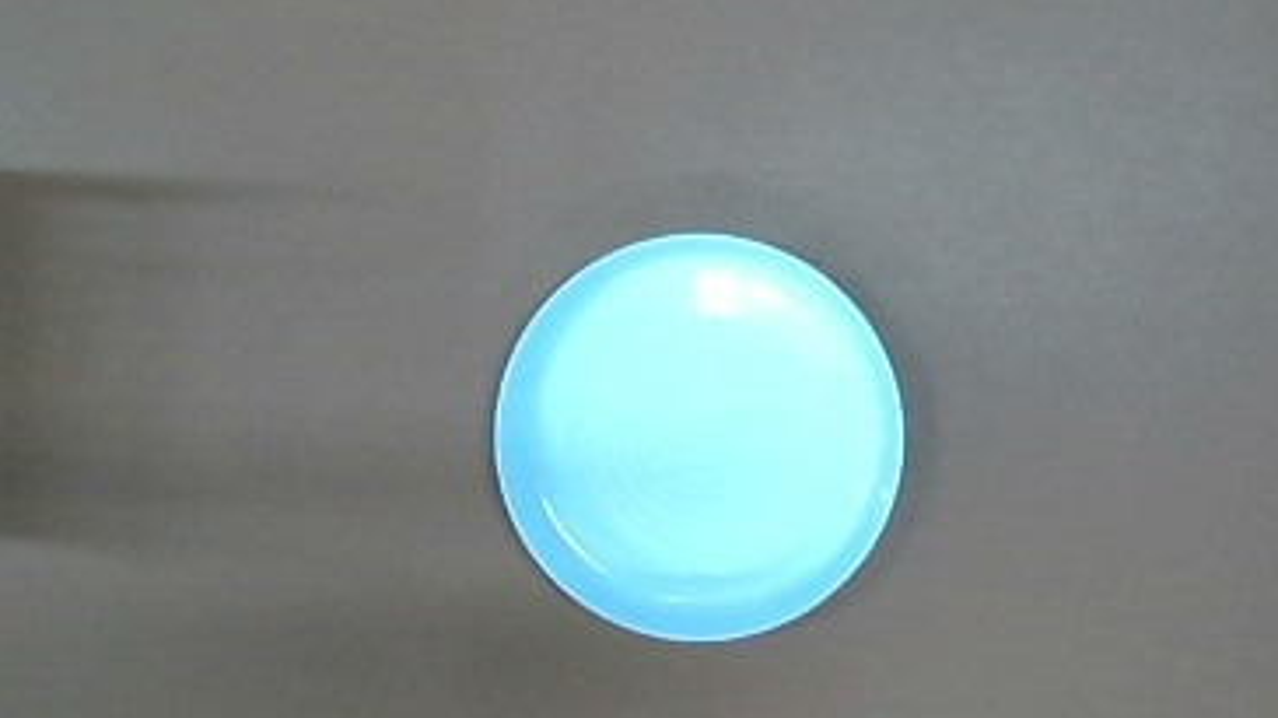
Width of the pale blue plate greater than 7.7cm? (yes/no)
Yes

